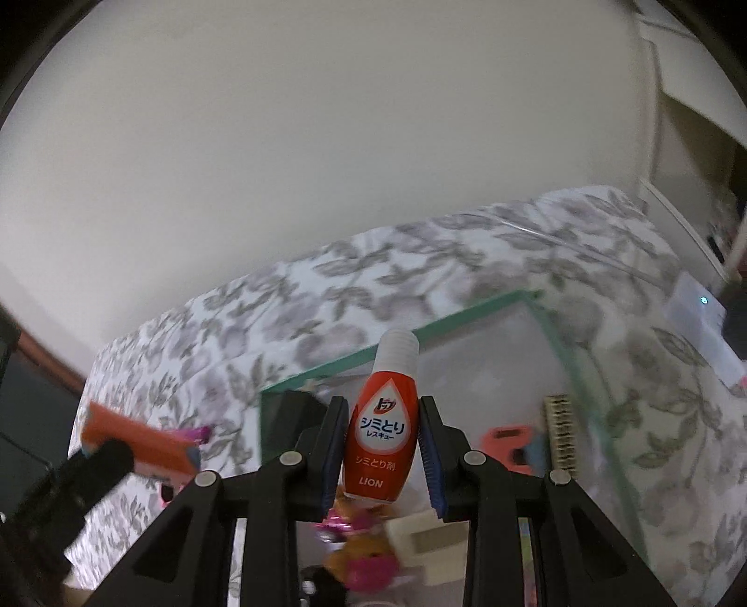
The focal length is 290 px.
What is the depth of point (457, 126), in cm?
25.4
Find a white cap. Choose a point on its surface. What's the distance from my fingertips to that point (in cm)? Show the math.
Where the fingertips would meet: pixel (381, 408), depth: about 12.9 cm
White cap: pixel (398, 349), depth: about 12.7 cm
Forward = object depth - fingertip depth = 12.7 - 12.9 = -0.2 cm
Right of the fingertips: about 0.7 cm
Down from the fingertips: about -2.8 cm
Distance = sqrt(forward^2 + right^2 + down^2) = sqrt((-0.2)^2 + 0.7^2 + (-2.8)^2) = 2.9 cm
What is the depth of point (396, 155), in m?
0.285
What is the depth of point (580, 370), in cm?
17.5
